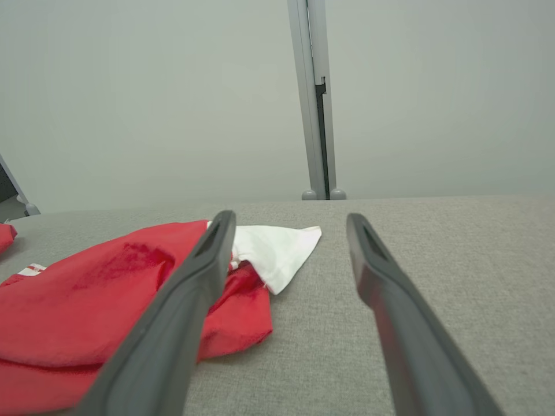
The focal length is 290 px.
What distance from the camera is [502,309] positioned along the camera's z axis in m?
0.192

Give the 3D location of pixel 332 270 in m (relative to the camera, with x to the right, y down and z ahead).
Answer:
(0.050, 0.057, 0.256)

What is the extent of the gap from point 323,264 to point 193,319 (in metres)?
0.206

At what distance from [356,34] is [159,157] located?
0.550 m

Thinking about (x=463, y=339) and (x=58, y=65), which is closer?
(x=463, y=339)

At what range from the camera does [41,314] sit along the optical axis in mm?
228

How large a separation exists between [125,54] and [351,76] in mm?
503

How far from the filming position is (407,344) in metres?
0.060

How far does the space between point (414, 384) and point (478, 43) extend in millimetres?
616

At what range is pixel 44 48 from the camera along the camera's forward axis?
2.235 ft

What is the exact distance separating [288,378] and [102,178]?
862 mm

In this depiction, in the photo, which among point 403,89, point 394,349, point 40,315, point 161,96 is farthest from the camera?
point 161,96

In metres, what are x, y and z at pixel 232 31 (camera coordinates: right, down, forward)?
(-0.090, -0.354, 0.564)

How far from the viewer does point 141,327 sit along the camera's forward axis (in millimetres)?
65

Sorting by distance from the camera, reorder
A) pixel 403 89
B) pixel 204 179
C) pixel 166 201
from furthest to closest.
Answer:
pixel 166 201 > pixel 204 179 > pixel 403 89

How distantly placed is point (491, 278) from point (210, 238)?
23.7 centimetres

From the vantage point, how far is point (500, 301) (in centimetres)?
19.8

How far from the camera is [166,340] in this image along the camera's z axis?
0.205ft

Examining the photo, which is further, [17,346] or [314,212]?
[314,212]

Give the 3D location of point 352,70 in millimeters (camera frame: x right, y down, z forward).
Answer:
(147, -270, 542)

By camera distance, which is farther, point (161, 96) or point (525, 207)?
point (161, 96)

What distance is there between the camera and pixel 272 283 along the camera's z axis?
0.761 ft

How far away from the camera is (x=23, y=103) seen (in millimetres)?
777
